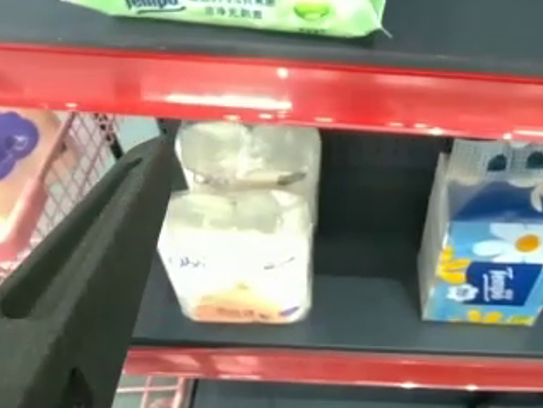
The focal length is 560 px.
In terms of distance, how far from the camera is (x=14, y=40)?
364 mm

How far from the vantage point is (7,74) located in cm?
37.0

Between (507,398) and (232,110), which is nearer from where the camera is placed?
(232,110)

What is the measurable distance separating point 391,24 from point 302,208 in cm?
27.0

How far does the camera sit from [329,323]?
0.681 m

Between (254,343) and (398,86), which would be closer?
(398,86)

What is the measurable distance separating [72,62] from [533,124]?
0.934 ft

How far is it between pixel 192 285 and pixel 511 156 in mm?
363

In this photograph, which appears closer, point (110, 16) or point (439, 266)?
point (110, 16)

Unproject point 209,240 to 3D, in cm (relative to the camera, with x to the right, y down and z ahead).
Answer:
(-5.9, 3.7, 58.6)

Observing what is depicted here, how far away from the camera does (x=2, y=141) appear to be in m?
0.658

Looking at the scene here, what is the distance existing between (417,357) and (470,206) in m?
0.215

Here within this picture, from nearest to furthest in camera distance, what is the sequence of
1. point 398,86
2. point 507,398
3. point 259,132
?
point 398,86, point 259,132, point 507,398

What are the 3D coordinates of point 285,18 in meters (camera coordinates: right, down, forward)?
(0.009, -0.111, 0.331)

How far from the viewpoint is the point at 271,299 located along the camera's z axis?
0.641 meters

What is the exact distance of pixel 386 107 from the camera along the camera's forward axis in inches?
13.13

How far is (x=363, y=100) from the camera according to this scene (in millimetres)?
334

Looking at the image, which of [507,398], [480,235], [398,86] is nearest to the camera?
[398,86]

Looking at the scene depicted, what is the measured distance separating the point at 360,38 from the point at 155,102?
0.438ft

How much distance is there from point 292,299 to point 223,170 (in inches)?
6.50

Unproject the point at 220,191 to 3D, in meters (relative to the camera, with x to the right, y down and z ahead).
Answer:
(-0.052, -0.015, 0.627)

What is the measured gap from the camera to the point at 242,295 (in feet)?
2.099

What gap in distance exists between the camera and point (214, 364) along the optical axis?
682 mm
